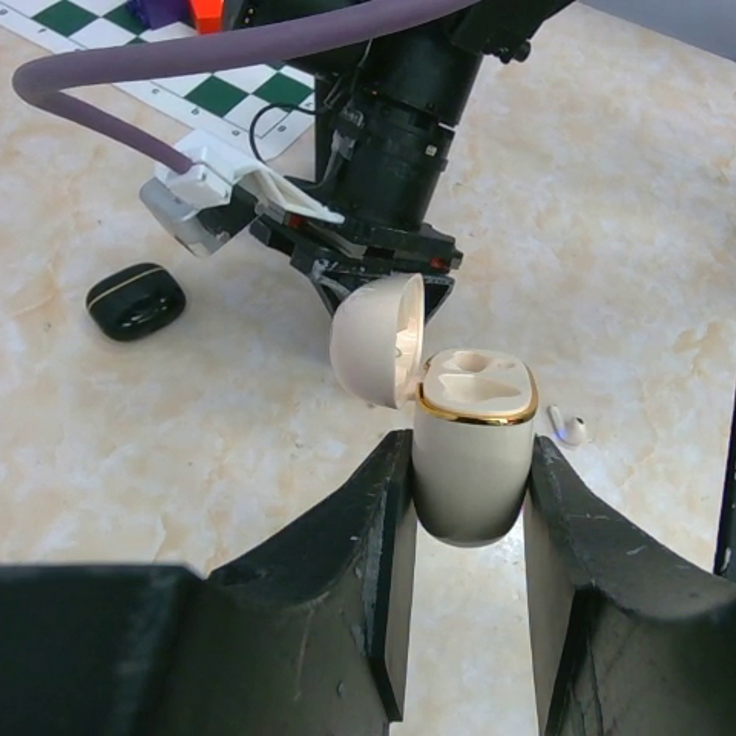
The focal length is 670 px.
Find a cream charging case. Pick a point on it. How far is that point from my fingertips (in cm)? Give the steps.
Where the fingertips would meet: pixel (467, 454), depth ≈ 14.9 cm
Cream charging case: pixel (473, 390), depth ≈ 11.9 cm
Forward = object depth − fingertip depth = 11.9 − 14.9 = -3.0 cm
Right of the fingertips ≈ 0.1 cm
Down from the fingertips ≈ -1.5 cm
Straight-line distance = √(forward² + right² + down²) = √((-3.0)² + 0.1² + (-1.5)²) = 3.4 cm
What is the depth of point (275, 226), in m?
0.328
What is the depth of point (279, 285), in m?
0.452
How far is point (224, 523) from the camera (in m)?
0.368
